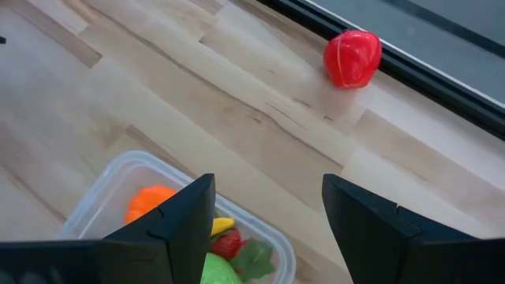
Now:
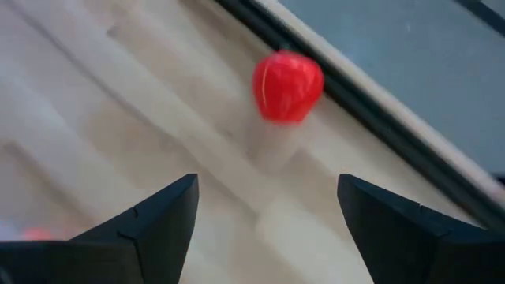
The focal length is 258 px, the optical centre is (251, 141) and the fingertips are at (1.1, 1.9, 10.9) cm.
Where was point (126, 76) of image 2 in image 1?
[217, 70]
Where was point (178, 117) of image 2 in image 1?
[263, 96]
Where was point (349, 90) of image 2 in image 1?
[399, 61]
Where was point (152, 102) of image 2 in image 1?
[240, 86]
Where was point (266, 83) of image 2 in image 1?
[340, 54]
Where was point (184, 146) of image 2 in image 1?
[271, 117]
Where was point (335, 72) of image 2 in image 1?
[388, 48]
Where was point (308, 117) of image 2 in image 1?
[369, 85]
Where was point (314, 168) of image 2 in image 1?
[381, 124]
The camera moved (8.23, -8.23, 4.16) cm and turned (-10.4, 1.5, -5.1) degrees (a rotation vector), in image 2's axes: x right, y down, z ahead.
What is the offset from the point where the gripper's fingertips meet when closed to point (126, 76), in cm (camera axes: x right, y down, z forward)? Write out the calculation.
Match in image 1: (217, 70)
Lens distortion: small
With the camera's turn undone = (217, 70) rotated by (10.4, -1.5, 5.1) degrees = (217, 13)
Disparity in x = 217 - 126 = 91 px
Pixels from centre = 217 - 251 = -34 px
Depth = (focal length × move right - pixels from centre × move ahead) / disparity = (258 × 8.23 - (-34) × 4.16) / 91 = (2123.34 - (-141.44)) / 91 = 2264.78 / 91 = 24.9 cm
Right of the camera = (x - centre x) × depth / focal length = (126 - 251) × 24.9 / 258 = -12.1 cm
Down from the camera = (y - centre y) × depth / focal length = (76 - 141) × 24.9 / 258 = -6.3 cm
From the fingertips = (right, down, depth) - fingertips = (-12.1, -6.3, 24.9) - (1.1, 1.9, 10.9) = (-13.2, -8.2, 14.0) cm
Would closing now pinch that exact spot? no
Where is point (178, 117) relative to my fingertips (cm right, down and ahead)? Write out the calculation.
Match in image 1: (263, 96)
Lens distortion: small
With the camera's turn undone = (263, 96) rotated by (10.4, -1.5, 5.1) degrees = (263, 47)
Disparity in x = 263 - 178 = 85 px
Pixels from centre = 263 - 251 = 12 px
Depth = (focal length × move right - pixels from centre × move ahead) / disparity = (258 × 8.23 - 12 × 4.16) / 85 = (2123.34 - 49.92) / 85 = 2073.42 / 85 = 24.4 cm
Right of the camera = (x - centre x) × depth / focal length = (178 - 251) × 24.4 / 258 = -6.9 cm
Down from the camera = (y - centre y) × depth / focal length = (117 - 141) × 24.4 / 258 = -2.3 cm
From the fingertips = (right, down, depth) - fingertips = (-6.9, -2.3, 24.4) - (1.1, 1.9, 10.9) = (-8.0, -4.2, 13.5) cm
Would closing now pinch that exact spot? no
